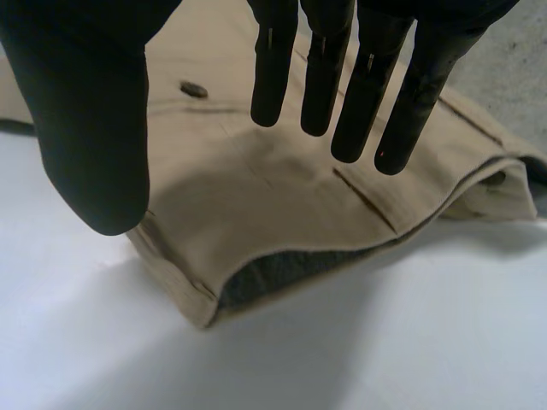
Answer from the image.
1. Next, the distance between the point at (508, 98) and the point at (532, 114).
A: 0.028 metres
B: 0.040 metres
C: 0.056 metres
B
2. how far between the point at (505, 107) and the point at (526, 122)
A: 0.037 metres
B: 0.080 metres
A
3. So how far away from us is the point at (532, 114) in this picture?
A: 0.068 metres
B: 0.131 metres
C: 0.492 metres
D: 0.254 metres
C
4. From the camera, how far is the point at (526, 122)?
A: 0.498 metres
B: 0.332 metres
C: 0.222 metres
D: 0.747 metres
A
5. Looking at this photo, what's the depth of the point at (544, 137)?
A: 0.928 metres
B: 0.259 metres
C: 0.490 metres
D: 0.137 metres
C
